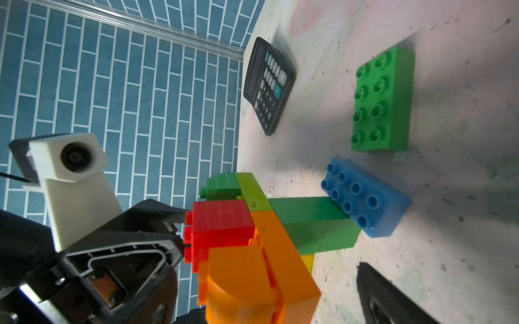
The sideways correction needed to align the end effector with the orange brick at (252, 280) is 0.2 inches to the left.
